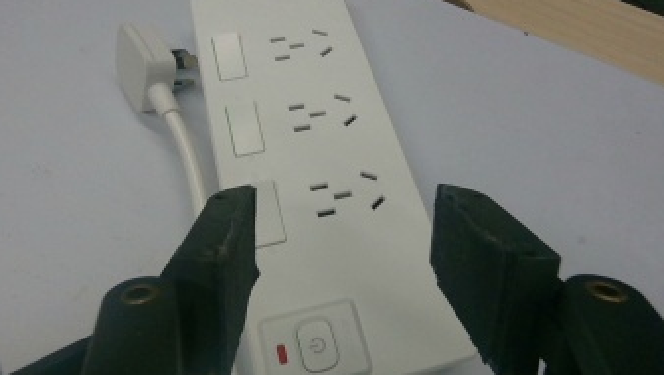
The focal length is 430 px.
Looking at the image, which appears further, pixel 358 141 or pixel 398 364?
pixel 358 141

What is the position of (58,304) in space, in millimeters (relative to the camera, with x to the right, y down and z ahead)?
(-120, 52, 180)

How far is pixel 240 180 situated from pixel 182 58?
3.27 inches

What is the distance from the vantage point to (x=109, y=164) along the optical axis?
0.212m

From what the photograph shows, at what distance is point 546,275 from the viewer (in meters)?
0.073

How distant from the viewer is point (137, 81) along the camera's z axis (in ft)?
0.687

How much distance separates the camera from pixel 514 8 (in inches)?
12.53

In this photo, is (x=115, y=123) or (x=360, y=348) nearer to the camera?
(x=360, y=348)

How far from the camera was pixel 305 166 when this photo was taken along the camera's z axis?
0.634 ft

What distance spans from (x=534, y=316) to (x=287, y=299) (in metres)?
0.109

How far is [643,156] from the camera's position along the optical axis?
0.245m

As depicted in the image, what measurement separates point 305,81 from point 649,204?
189mm

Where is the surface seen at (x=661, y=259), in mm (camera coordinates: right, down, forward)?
(161, 35, 219)

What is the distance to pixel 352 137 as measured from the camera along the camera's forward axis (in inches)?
7.97

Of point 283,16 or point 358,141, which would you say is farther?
point 283,16

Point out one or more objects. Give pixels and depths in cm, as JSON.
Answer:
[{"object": "switch button", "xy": [317, 344], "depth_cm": 15.9}]

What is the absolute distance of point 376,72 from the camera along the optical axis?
0.827ft

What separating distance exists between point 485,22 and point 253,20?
0.146 metres
